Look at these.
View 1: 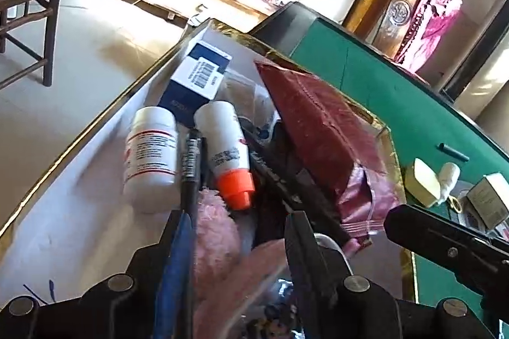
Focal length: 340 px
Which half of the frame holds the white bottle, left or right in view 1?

left

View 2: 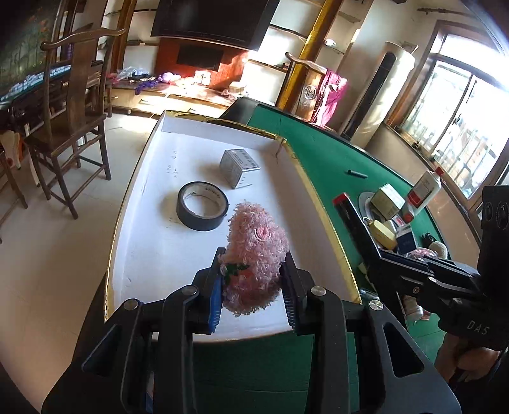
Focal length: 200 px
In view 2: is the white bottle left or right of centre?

right

